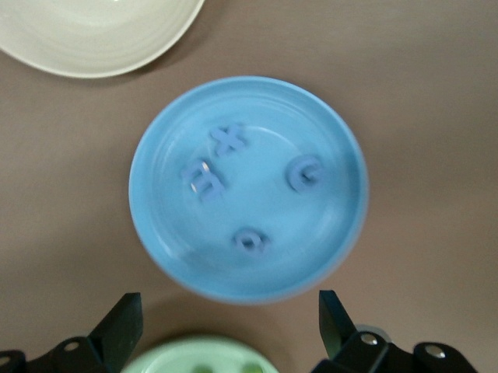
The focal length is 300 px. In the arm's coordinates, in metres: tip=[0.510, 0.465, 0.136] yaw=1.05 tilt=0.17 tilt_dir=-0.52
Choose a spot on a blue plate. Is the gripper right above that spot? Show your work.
Blue plate: pixel (342, 233)
Going straight down, the gripper lands at: (237, 213)
Gap right in the picture ≈ 0.096 m
Gap up in the picture ≈ -0.014 m
Picture right, in the arm's axes = (cos(yaw), sin(yaw)) = (cos(1.05), sin(1.05)) = (0.498, 0.867)
Picture up, in the arm's axes = (-sin(yaw), cos(yaw)) = (-0.867, 0.498)
Move = gap right × picture right + gap up × picture up = 0.096 × (0.498, 0.867) + (-0.014) × (-0.867, 0.498) = (0.060, 0.076) m
New position = tip + move = (0.510, 0.465) + (0.060, 0.076) = (0.570, 0.541) m
Length of the move = √(0.060² + 0.076²) = 0.097 m
Lined up (within 0.02 m)? 0.097 ≥ 0.02, so no
